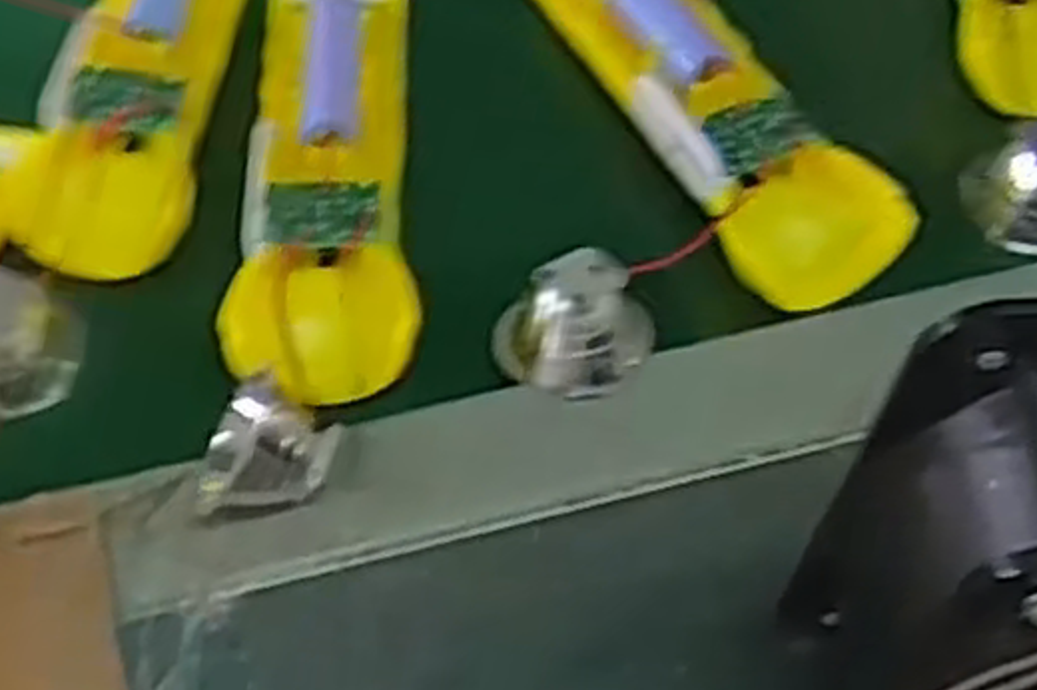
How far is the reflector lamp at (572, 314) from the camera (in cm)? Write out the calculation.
Opposite edges: (491, 330), (655, 330)
Actual span ~ 4.7 cm
Apparent span = 655 - 491 = 164 px
Focal length ~ 1460 px
Distance from the camera = focal length * actual span / apparent span = 1460 * 4.7 / 164 = 41.8 cm
